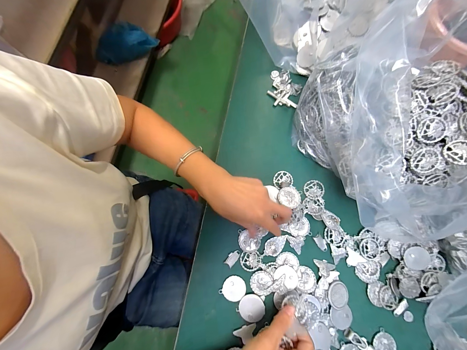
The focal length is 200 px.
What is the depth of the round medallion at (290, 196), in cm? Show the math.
Opposite edges: (277, 198), (301, 198)
True size ≈ 4.0 cm
Size in pixels = 301 − 277 = 24 px
Depth = focal length × true size ÷ size in pixels = 200 × 4.0 ÷ 24 = 33.3 cm
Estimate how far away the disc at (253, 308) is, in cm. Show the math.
Opposite edges: (251, 293), (251, 323)
True size ≈ 4.6 cm
Size in pixels = 323 − 293 = 30 px
Depth = focal length × true size ÷ size in pixels = 200 × 4.6 ÷ 30 = 30.7 cm
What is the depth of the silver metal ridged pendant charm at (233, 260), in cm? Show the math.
Opposite edges: (238, 250), (227, 264)
True size ≈ 3.0 cm
Size in pixels = √((238 − 227)² + (264 − 250)²) = 18 px
Depth = focal length × true size ÷ size in pixels = 200 × 3.0 ÷ 18 = 33.3 cm
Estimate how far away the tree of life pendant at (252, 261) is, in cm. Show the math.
Opposite edges: (239, 261), (261, 261)
True size ≈ 3.6 cm
Size in pixels = 261 − 239 = 22 px
Depth = focal length × true size ÷ size in pixels = 200 × 3.6 ÷ 22 = 32.7 cm
